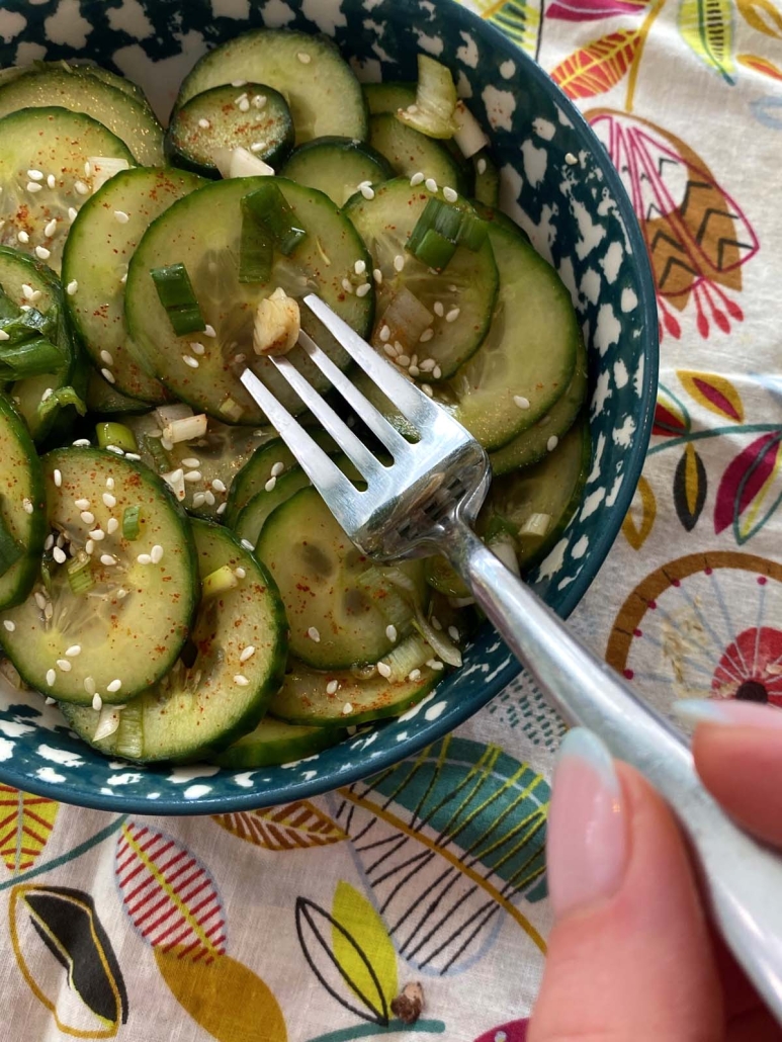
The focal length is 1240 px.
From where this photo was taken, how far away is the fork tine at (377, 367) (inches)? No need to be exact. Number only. 9
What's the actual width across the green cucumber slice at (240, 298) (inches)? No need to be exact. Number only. 2
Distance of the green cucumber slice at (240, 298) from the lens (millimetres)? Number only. 236
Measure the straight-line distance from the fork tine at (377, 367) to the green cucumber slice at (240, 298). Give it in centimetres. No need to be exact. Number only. 3
